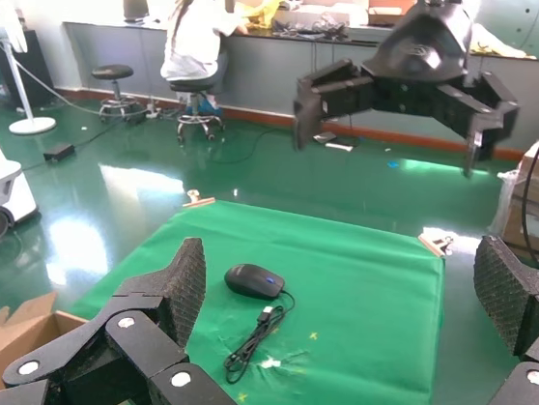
Let me know whether the black mouse exceeds 4 in in width.
A. Yes B. No
B
What's the camera depth reading for the black mouse?
A. 7 in B. 18 in C. 11 in D. 29 in
D
Length of the black mouse?
A. 4 in B. 3 in
A
